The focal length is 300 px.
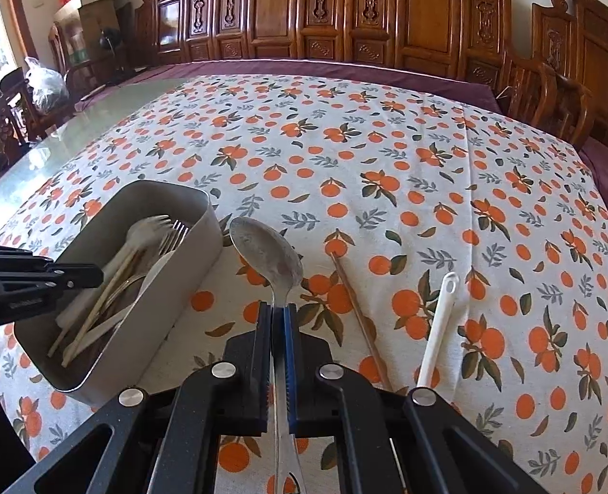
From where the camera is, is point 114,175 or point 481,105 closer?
point 114,175

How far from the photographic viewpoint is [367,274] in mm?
253

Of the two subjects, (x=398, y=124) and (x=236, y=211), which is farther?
(x=398, y=124)

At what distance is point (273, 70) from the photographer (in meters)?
1.014

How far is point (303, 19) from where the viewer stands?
3.419ft

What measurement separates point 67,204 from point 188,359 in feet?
1.154

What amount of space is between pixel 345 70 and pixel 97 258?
1061 millimetres

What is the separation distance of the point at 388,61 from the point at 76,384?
1.346 metres

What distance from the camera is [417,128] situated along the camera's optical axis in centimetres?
42.9

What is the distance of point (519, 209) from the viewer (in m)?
0.300

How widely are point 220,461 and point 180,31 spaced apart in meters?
1.904

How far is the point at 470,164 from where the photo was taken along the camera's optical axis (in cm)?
36.0

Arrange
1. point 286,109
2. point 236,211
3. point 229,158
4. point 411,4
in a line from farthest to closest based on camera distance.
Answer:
1. point 411,4
2. point 286,109
3. point 229,158
4. point 236,211

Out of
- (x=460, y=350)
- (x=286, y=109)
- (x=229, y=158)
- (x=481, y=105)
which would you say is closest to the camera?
(x=460, y=350)

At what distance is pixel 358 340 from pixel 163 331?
0.153 metres

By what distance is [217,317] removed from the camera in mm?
231

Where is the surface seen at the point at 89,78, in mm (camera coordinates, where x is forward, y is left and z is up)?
(1228, 1278, 1031)

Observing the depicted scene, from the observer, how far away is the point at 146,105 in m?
0.597

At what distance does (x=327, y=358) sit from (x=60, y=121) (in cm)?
202.6

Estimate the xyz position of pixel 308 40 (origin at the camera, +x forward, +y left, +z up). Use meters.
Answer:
(1.094, -0.040, 0.923)

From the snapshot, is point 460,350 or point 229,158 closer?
point 460,350

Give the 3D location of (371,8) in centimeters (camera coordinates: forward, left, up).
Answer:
(91.1, -30.7, 97.6)

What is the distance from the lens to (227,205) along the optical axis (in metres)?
0.320
